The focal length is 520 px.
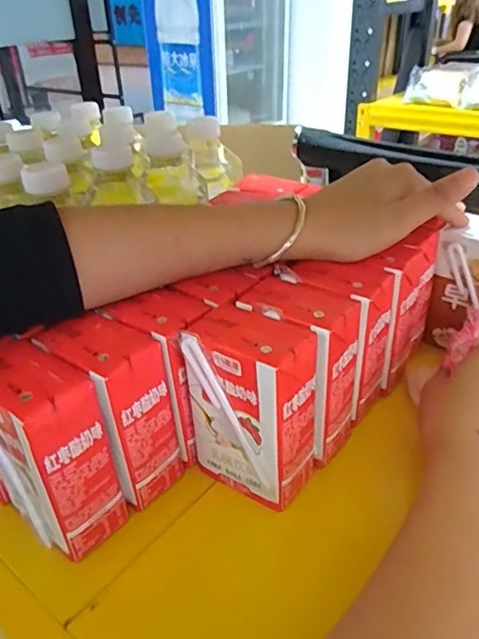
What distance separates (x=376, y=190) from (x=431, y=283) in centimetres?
10.8

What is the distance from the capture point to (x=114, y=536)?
301 mm

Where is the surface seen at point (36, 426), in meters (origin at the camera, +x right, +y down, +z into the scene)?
(-0.093, 0.049, 0.237)

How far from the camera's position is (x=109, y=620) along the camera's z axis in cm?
26.3

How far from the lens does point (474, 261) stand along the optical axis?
384 millimetres

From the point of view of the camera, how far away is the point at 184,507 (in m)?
0.314

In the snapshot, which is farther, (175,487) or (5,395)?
(175,487)

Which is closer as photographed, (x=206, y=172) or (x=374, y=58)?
(x=206, y=172)

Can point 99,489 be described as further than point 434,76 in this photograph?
No

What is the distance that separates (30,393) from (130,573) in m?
0.116

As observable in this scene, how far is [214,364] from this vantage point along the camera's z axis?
281 mm

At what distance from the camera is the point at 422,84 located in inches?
50.77

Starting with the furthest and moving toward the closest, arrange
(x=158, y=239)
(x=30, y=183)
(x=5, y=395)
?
1. (x=30, y=183)
2. (x=158, y=239)
3. (x=5, y=395)

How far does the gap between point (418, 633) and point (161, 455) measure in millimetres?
162

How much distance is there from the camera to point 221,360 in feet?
0.907

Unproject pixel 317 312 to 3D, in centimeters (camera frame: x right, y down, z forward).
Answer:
(4.4, -0.4, 29.3)

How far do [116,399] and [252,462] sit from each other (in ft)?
0.288

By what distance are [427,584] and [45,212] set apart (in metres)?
0.265

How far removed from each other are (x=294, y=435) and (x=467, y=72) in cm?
128.3

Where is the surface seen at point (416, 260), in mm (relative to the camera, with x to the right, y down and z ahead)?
(120, -40, 352)

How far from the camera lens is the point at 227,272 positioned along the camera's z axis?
1.110 feet

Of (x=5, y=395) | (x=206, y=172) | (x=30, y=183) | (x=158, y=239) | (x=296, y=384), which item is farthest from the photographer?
(x=206, y=172)

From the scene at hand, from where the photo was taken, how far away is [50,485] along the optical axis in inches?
10.08
